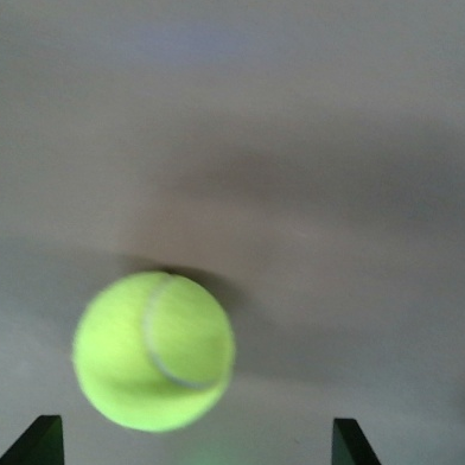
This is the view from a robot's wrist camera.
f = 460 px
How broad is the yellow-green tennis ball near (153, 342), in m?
Approx. 0.068 m.
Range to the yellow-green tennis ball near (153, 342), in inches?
Approx. 7.1 in.
